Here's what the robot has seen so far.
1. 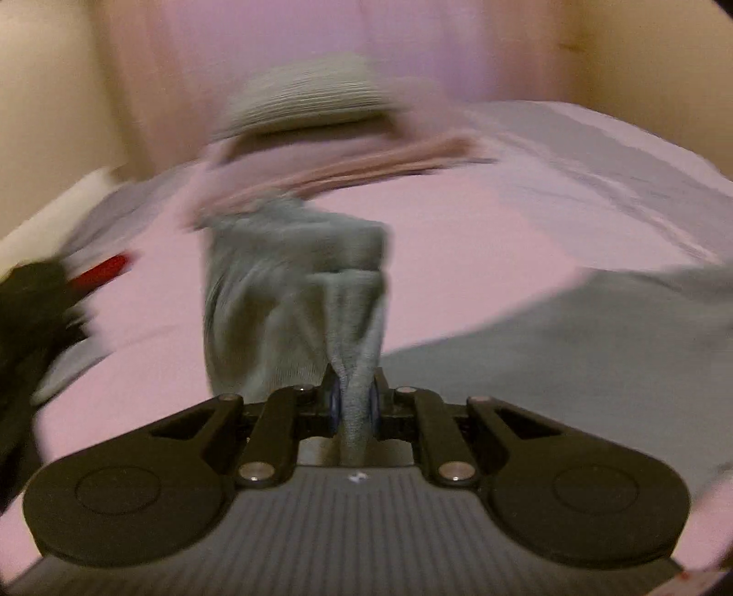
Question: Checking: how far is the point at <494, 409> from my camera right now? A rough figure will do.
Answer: about 90 millimetres

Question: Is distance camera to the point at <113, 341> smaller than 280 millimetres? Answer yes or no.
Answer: no

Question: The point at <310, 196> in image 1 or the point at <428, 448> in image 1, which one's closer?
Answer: the point at <428, 448> in image 1

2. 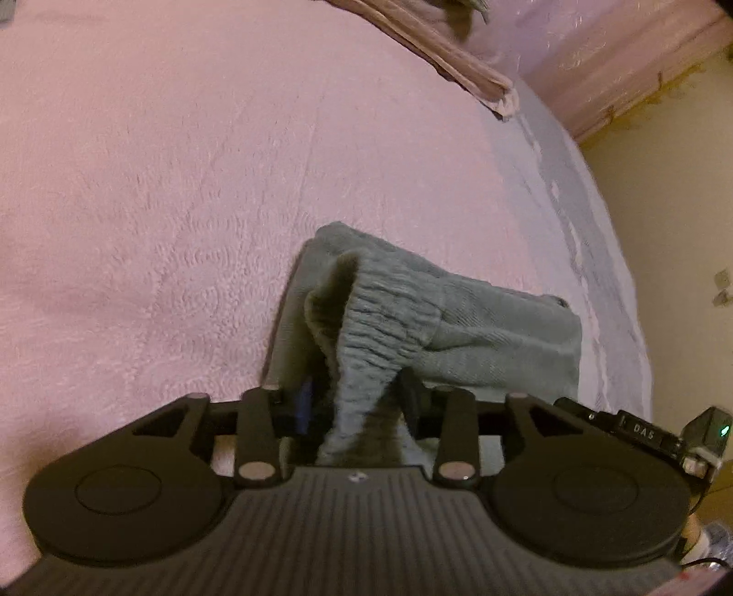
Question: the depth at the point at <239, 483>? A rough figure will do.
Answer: about 59 millimetres

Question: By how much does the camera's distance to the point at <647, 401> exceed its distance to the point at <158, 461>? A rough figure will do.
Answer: about 607 millimetres

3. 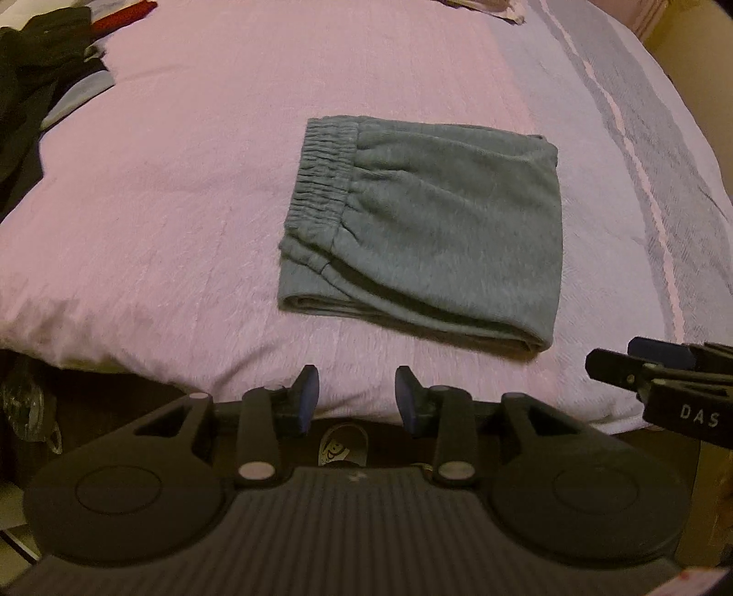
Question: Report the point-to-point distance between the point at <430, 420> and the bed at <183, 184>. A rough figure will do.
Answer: about 404 millimetres

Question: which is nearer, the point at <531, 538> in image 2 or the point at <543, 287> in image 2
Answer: the point at <531, 538> in image 2

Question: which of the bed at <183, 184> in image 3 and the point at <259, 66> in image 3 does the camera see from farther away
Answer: the point at <259, 66> in image 3

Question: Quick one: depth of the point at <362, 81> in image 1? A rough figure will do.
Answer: about 725 millimetres

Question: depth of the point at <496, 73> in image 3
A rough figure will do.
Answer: about 502 millimetres

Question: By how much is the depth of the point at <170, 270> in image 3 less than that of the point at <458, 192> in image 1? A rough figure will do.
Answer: 341 millimetres

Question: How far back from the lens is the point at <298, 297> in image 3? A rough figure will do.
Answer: about 316 millimetres

